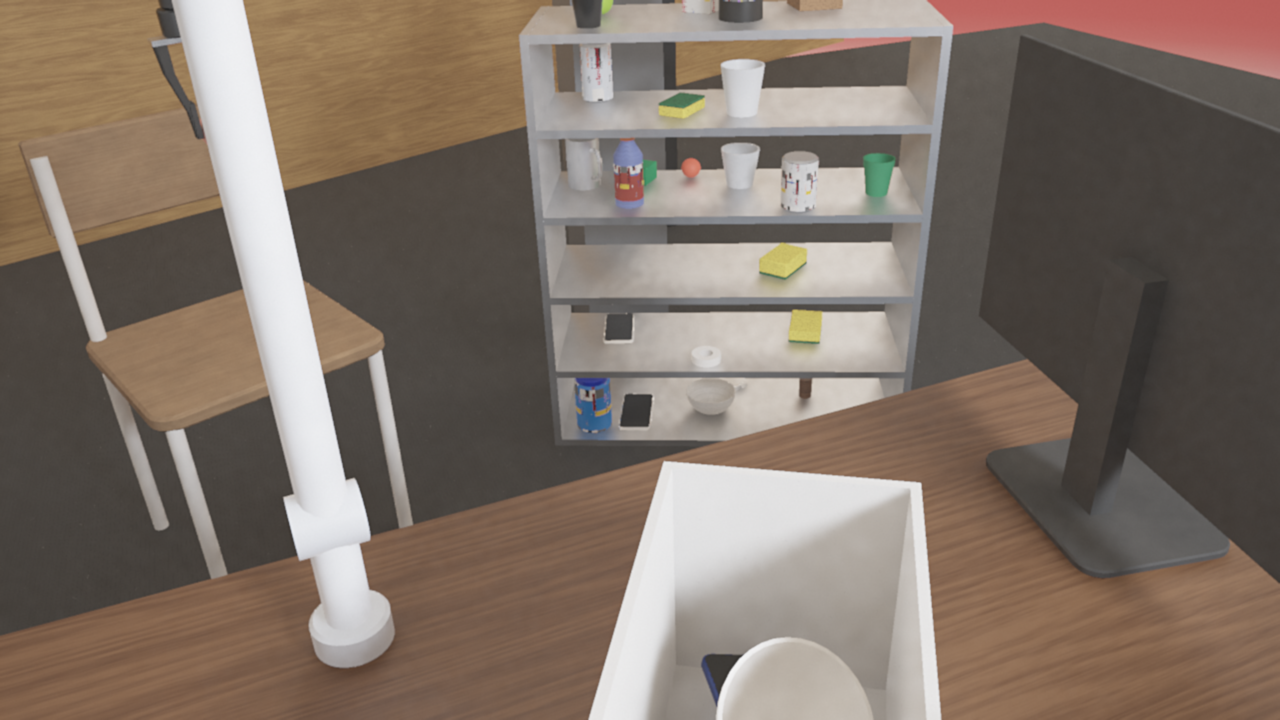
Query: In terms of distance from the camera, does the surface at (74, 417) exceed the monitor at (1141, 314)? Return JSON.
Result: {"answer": true}
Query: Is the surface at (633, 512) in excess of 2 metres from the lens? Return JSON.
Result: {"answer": false}
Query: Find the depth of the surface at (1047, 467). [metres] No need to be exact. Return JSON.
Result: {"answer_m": 1.1}
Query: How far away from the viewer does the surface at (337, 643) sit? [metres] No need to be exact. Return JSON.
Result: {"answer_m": 0.9}
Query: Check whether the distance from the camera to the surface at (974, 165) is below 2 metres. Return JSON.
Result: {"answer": false}
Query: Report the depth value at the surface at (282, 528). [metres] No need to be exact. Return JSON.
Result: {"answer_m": 2.2}
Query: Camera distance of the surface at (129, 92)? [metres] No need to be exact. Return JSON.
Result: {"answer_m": 3.5}
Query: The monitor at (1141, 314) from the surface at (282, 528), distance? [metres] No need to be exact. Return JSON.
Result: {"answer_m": 1.8}
